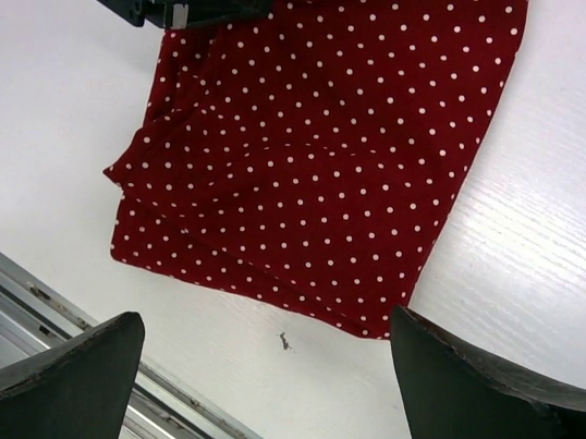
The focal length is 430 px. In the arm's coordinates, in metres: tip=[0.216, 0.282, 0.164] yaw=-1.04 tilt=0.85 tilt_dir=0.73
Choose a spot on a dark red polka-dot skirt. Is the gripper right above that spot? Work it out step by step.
Dark red polka-dot skirt: pixel (291, 173)
Going straight down, the gripper lands at: (317, 287)
Gap right in the image ≈ -0.014 m
Gap up in the image ≈ 0.069 m
Image right, in the arm's axes = (cos(yaw), sin(yaw)) = (cos(-1.04), sin(-1.04)) = (0.506, -0.862)
Image up, in the arm's axes = (-sin(yaw), cos(yaw)) = (0.862, 0.506)
Move = gap right × image right + gap up × image up = -0.014 × (0.506, -0.862) + 0.069 × (0.862, 0.506) = (0.052, 0.047) m
Target = tip + move = (0.216, 0.282) + (0.052, 0.047) = (0.268, 0.329) m
Distance to move = √(0.052² + 0.047²) = 0.070 m
Lined up (within 0.02 m)? 0.070 ≥ 0.02, so no
